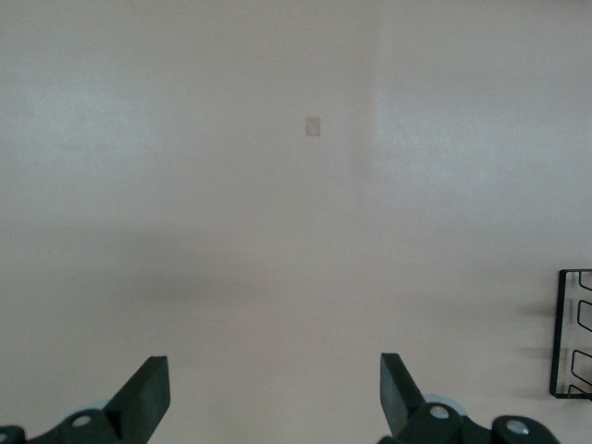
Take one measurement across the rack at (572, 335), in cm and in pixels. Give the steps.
True size: about 22.6 cm
Opposite edges: (570, 269), (570, 398)
Size in the image = 398 - 269 = 129 px
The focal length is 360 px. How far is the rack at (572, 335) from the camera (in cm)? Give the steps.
Depth = focal length * true size / size in the image = 360 * 22.6 / 129 = 63.1 cm
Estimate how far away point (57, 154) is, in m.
0.566
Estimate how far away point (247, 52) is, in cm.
55.1
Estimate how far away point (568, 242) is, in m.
0.592
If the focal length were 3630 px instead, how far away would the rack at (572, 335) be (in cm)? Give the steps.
Depth = focal length * true size / size in the image = 3630 * 22.6 / 129 = 636.0 cm
